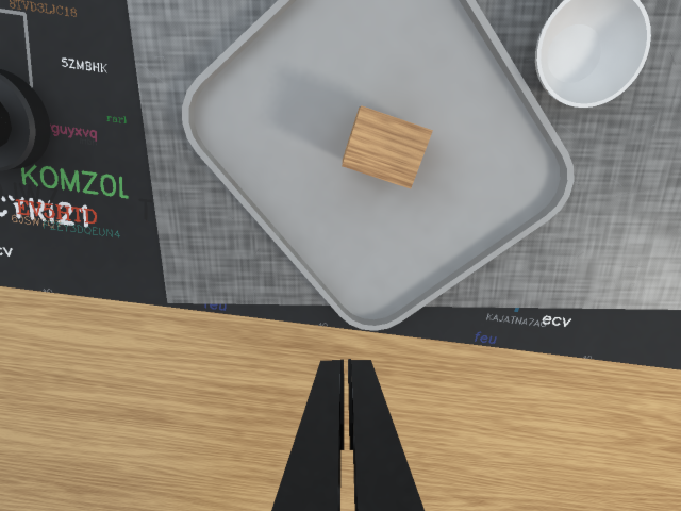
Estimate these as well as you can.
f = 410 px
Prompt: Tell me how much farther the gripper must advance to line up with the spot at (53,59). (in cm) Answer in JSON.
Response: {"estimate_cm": 31.1}

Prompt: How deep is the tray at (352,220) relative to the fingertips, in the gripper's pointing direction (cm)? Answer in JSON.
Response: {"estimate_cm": 30.1}

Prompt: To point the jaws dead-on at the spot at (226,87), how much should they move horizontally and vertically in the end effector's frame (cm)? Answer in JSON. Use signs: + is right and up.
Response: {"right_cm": -10.6, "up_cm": 8.4}

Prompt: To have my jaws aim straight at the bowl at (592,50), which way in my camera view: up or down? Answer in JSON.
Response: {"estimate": "up"}

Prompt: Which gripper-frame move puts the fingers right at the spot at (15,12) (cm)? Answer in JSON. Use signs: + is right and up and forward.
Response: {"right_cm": -28.5, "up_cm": 14.5, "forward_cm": 31.2}

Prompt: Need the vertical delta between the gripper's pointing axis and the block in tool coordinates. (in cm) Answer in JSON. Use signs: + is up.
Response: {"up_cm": 3.7}

